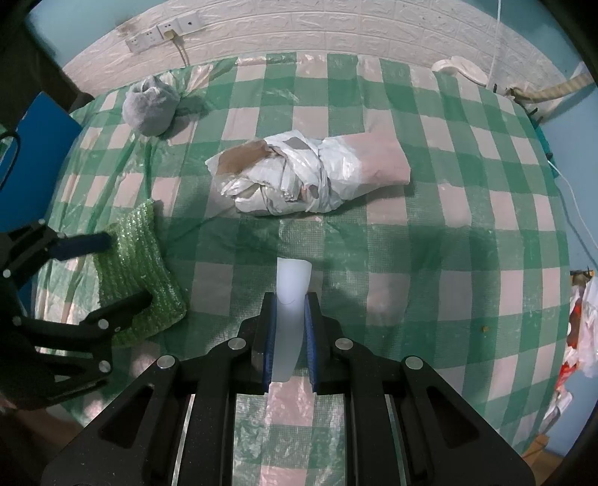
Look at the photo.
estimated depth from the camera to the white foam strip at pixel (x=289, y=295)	12cm
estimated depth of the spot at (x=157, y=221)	17cm
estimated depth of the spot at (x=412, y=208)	15cm
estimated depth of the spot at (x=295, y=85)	17cm
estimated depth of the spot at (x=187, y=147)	18cm
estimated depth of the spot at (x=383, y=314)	13cm
